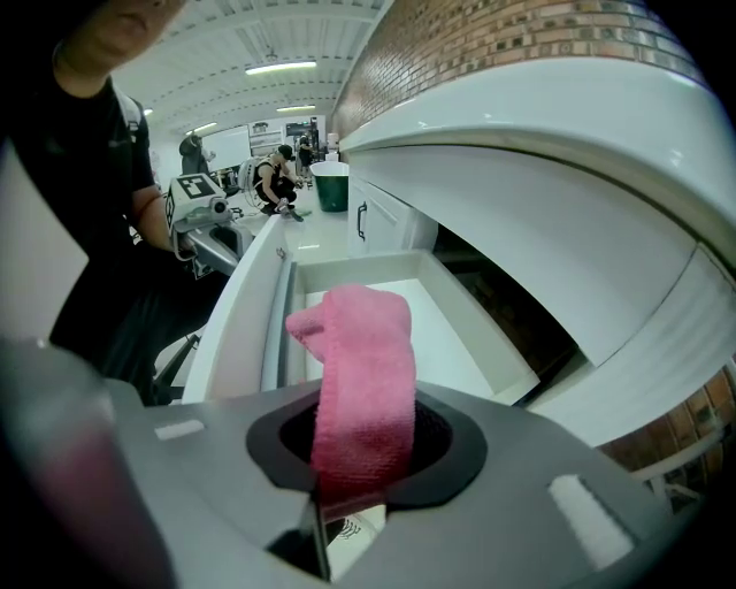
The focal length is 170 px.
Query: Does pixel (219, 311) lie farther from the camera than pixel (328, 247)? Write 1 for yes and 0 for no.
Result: 0
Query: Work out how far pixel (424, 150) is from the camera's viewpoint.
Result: 183mm
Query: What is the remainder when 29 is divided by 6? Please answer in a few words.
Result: The remainder is five.
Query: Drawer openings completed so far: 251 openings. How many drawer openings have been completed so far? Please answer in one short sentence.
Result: A total of 251 drawer openings have been completed so far.
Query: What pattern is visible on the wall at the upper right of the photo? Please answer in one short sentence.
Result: The wall shows a pattern of rectangular bricks in brown and reddish tones.
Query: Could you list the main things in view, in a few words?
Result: Cloth, drawer, cabinet, gripper, people, green bin, ceiling lights
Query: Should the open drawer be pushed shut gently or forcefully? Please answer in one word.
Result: Gently
